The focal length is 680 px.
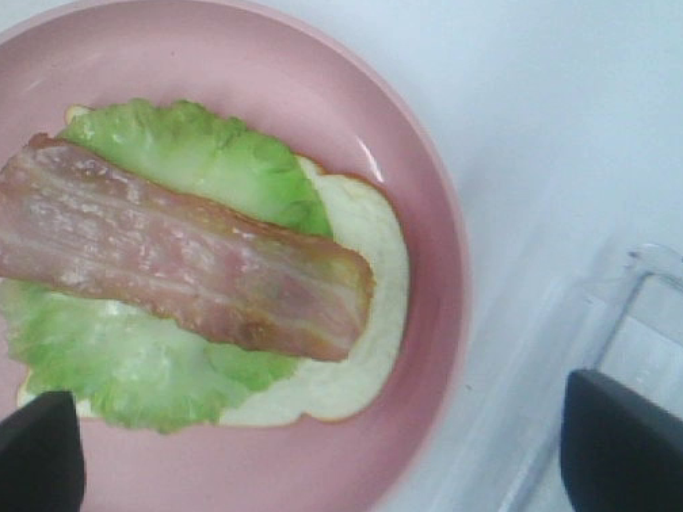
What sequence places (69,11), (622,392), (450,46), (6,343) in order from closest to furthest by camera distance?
(622,392) < (69,11) < (6,343) < (450,46)

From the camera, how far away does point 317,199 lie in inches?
9.53

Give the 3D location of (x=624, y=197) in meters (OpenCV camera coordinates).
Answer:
(0.120, -0.025, 0.295)

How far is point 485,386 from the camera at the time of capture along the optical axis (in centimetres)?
28.6

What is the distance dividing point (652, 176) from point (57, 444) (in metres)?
0.269

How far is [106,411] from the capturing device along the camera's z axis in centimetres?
23.1

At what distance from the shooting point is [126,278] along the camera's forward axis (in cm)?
22.5

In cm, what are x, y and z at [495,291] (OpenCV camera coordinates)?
(6.4, 1.5, 28.6)

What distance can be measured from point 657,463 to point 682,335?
234mm

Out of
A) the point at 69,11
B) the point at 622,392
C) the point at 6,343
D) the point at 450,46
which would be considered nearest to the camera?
the point at 622,392

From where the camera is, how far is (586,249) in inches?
11.52

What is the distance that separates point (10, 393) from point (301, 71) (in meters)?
0.158

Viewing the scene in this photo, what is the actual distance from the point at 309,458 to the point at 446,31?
7.03 inches

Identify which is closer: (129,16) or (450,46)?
(129,16)

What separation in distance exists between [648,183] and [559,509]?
0.144m

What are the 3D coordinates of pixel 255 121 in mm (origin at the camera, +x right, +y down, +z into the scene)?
(-33, -51, 256)

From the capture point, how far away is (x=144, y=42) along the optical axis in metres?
0.240

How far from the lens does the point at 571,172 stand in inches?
11.43

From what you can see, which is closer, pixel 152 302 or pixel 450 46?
pixel 152 302

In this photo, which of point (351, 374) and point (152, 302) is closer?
point (152, 302)

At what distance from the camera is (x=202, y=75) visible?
0.817ft

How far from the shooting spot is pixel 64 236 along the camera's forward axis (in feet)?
0.736
